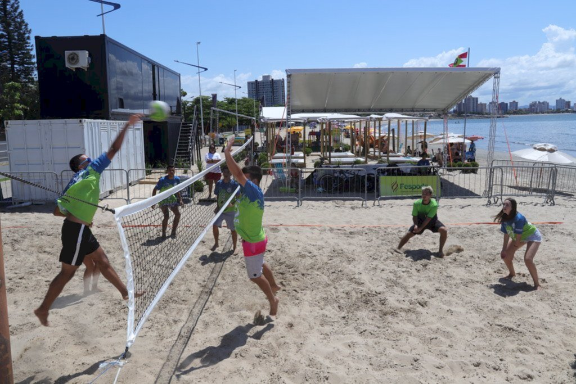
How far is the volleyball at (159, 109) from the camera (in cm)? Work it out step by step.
Edges: (149, 110), (170, 110)
Physical size ≈ 23.6 cm
Apparent size = 170 − 149 = 21 px
Focal length ≈ 460 px
Depth = focal length × physical size / apparent size = 460 × 23.6 / 21 = 517.0 cm
